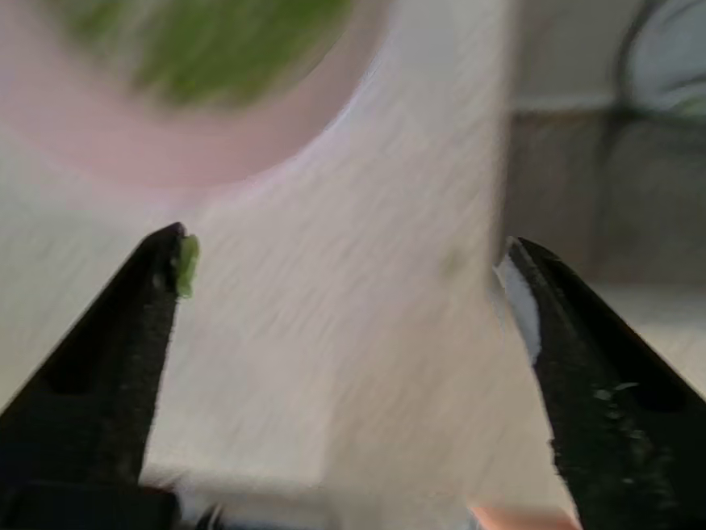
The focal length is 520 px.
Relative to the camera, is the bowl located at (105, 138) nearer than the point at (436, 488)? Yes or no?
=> yes
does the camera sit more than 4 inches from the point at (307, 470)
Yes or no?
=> yes
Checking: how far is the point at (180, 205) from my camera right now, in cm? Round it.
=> approximately 18 centimetres
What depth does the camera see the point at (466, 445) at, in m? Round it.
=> approximately 0.21 metres
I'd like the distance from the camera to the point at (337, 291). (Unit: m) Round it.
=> approximately 0.19 metres
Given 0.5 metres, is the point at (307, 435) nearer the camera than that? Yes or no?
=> yes
